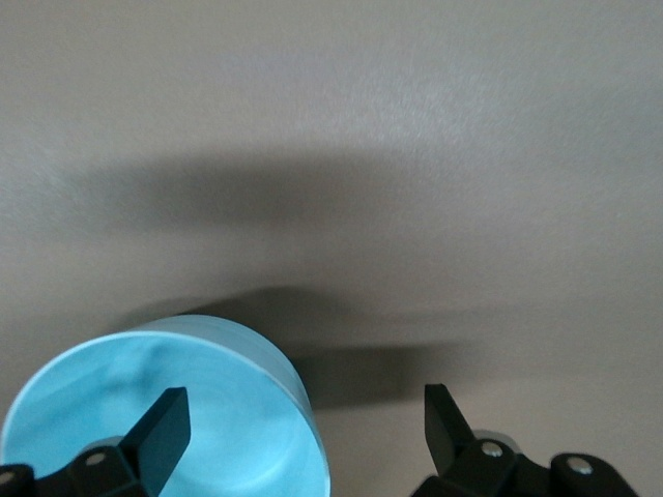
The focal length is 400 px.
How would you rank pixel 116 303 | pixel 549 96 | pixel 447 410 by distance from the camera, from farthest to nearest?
pixel 116 303
pixel 549 96
pixel 447 410

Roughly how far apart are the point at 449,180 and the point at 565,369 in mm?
103

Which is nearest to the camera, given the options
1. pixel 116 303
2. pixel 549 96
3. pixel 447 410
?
pixel 447 410

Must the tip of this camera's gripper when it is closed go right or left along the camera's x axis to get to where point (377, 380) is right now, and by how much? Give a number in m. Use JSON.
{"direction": "right", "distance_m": 0.031}

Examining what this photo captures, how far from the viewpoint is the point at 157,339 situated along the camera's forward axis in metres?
0.181

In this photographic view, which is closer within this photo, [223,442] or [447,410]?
[447,410]

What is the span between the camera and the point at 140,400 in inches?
7.38

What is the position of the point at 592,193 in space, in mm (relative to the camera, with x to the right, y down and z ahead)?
(108, -24, 166)

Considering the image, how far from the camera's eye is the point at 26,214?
0.565ft

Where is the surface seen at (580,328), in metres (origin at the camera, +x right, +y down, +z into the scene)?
(0.110, 0.035, 0.178)

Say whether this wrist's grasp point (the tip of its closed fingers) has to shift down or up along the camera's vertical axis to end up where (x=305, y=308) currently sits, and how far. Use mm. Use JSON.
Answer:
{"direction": "up", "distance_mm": 34}

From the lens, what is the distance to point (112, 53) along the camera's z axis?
0.158 metres

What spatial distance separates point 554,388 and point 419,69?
0.154 meters

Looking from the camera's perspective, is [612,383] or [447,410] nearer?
[447,410]

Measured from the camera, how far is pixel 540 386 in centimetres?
18.4

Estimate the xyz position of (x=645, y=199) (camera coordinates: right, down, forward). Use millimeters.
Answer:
(131, -21, 166)

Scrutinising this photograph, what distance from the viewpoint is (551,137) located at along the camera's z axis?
162 mm

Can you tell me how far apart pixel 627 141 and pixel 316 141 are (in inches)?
4.99

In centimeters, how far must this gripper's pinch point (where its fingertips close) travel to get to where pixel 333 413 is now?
3.3

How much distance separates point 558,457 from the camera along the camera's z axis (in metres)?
0.101

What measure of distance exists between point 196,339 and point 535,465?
0.369 ft

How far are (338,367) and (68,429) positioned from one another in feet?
0.382

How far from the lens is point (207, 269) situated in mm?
176

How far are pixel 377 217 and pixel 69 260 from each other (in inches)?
5.38

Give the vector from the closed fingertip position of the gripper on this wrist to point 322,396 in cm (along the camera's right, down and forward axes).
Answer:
(0.5, 0.9, 2.4)

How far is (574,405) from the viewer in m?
0.186

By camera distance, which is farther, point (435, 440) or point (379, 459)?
point (379, 459)
